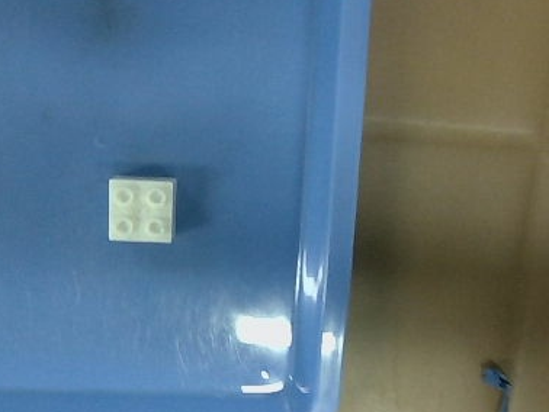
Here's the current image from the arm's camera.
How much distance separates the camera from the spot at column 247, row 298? 15.5 in
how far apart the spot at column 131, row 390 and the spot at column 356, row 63 8.6 in
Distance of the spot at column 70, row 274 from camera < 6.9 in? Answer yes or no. no
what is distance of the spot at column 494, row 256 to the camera 15.6 in
